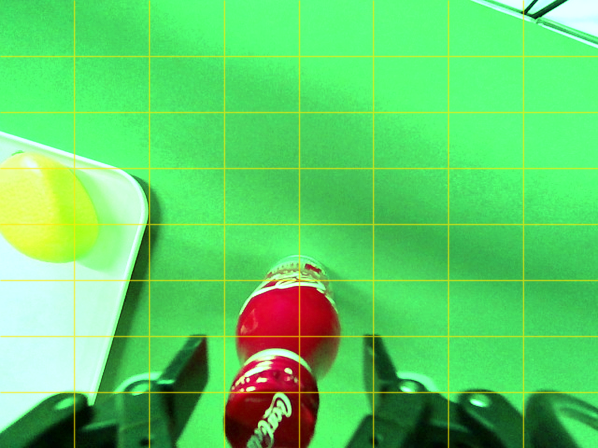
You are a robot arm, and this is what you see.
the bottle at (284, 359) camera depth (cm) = 11.1
